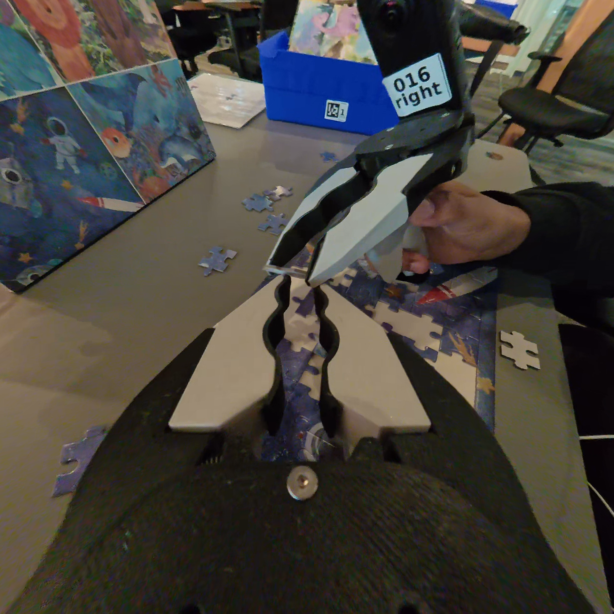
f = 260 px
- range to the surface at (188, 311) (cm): 22.1
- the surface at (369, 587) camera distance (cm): 3.9
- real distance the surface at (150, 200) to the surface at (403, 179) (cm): 29.6
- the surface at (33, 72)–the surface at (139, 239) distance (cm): 14.0
